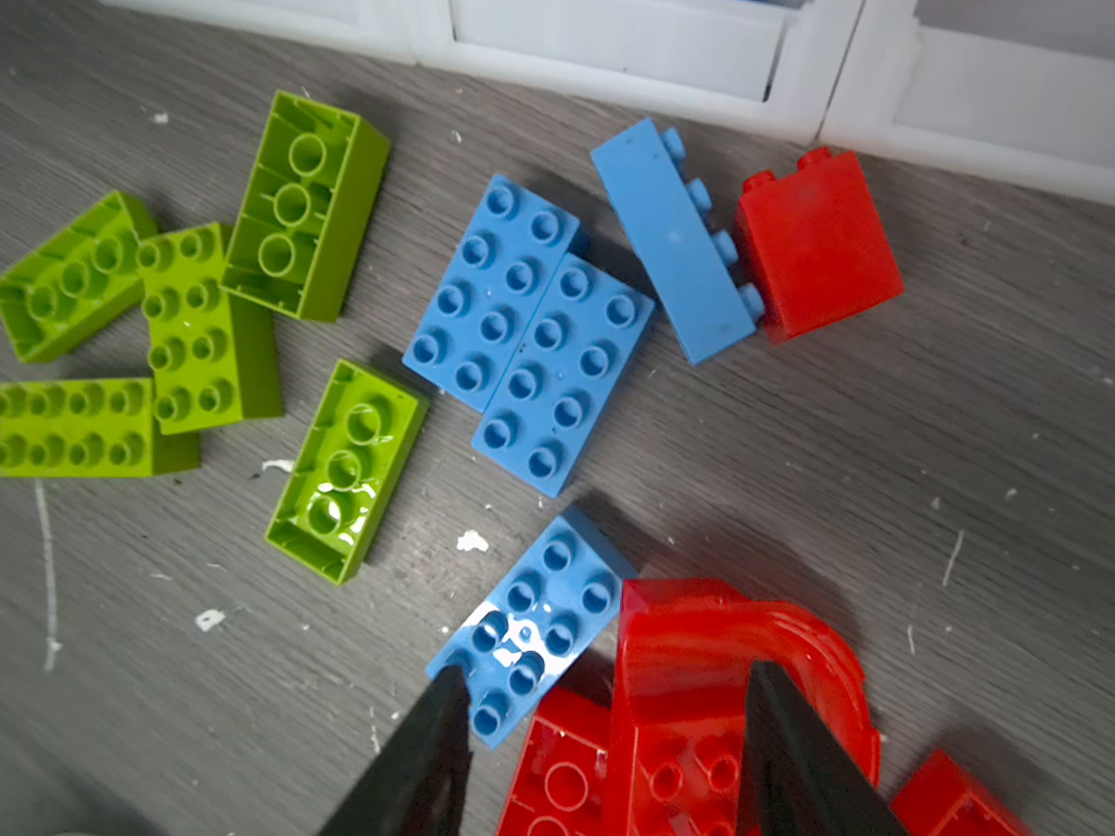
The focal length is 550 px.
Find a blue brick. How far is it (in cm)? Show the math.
Location: (533, 628)
Edges: (491, 592), (573, 664)
Size in the image = √((573 - 491)² + (664 - 592)²) = 109 px
Actual size ≈ 3.1 cm
Distance = focal length · actual size / size in the image = 550 · 3.1 / 109 = 15.6 cm
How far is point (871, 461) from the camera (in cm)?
17.2
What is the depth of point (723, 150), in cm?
18.1
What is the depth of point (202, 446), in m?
0.205
